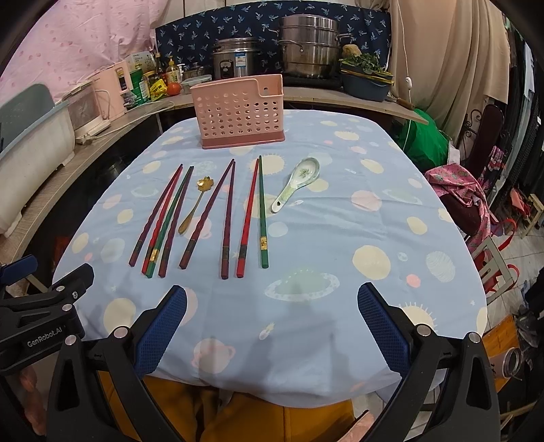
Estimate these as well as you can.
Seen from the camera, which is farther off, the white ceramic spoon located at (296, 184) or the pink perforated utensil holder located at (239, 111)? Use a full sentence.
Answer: As for the white ceramic spoon located at (296, 184) and the pink perforated utensil holder located at (239, 111), the farther away is the pink perforated utensil holder.
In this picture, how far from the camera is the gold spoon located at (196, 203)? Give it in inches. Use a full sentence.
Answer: The gold spoon located at (196, 203) sits 11.8 inches from the camera.
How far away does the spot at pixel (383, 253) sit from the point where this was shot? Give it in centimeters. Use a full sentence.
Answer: Looking through the camera, the spot at pixel (383, 253) is about 22.7 centimeters away.
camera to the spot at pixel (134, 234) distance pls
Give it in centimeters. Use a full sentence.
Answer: The z-distance from the camera to the spot at pixel (134, 234) is 26.2 centimeters.
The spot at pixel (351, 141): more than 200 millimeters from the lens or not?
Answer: yes
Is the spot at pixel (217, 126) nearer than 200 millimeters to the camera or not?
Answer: no
